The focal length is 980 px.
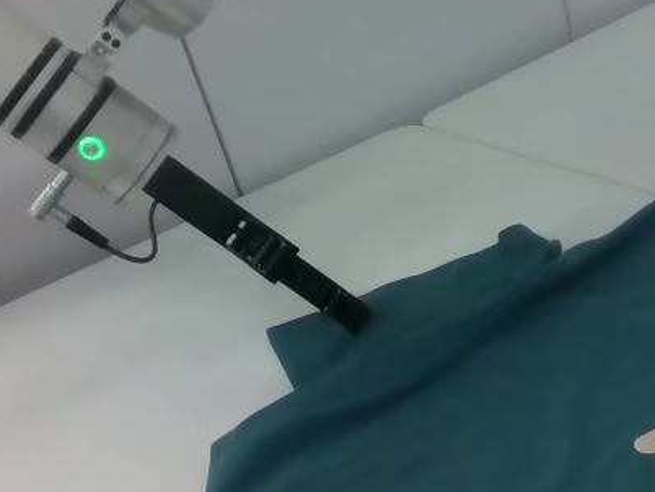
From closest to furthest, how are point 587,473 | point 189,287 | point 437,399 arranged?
point 587,473
point 437,399
point 189,287

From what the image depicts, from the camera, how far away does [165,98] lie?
842mm

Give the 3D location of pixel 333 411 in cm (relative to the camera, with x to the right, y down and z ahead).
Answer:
(0.3, 8.5, 51.3)

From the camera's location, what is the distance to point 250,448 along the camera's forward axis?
19.81 inches

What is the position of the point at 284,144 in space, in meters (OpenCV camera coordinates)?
(-0.039, -0.093, 0.899)

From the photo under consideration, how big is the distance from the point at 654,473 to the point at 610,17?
0.701m

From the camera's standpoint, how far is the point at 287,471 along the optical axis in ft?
1.604

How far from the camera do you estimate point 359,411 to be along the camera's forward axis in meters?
0.512

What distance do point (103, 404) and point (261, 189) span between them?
30.8 centimetres

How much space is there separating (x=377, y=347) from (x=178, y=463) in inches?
4.93

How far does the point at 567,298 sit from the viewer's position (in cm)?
55.3

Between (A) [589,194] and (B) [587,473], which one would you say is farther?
(A) [589,194]

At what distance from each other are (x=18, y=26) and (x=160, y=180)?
0.107 m

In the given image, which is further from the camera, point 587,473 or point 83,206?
point 83,206

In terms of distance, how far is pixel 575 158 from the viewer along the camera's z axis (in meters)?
0.730

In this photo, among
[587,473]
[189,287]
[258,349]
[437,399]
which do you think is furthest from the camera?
[189,287]

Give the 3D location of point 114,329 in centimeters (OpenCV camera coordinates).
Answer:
(-15.0, 5.9, 71.0)

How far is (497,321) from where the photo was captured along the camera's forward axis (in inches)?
21.57

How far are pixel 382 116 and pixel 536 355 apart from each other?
1.503ft

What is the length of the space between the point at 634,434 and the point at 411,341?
14.5 cm

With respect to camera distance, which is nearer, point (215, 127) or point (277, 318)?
point (277, 318)

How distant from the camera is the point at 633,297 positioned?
21.07 inches

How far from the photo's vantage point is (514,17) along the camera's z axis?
3.154 ft
